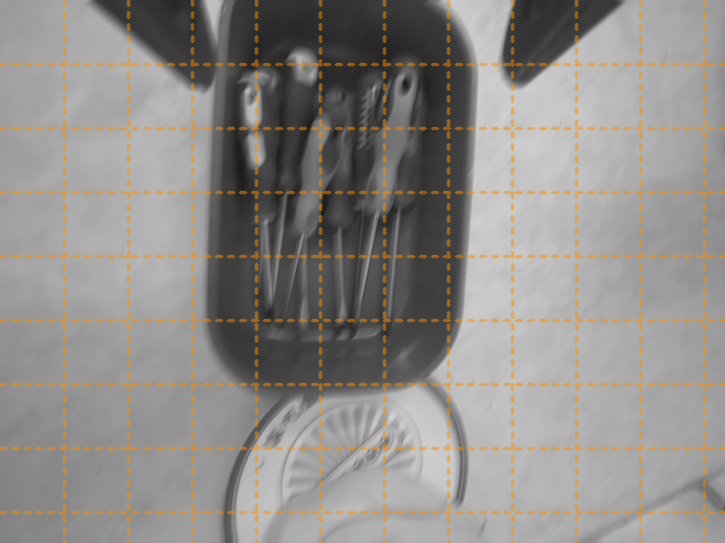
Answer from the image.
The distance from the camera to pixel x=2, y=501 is 207mm.
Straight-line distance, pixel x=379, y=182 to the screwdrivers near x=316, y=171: 46mm.
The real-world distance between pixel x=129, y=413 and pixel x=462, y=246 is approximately 264mm.
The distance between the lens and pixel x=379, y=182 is 218mm.
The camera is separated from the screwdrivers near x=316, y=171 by 208mm.
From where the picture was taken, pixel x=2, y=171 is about 189mm away.
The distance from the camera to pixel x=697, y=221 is 377mm.
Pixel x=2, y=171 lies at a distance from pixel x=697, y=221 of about 670mm.
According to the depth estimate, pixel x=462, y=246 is 217mm from the camera.
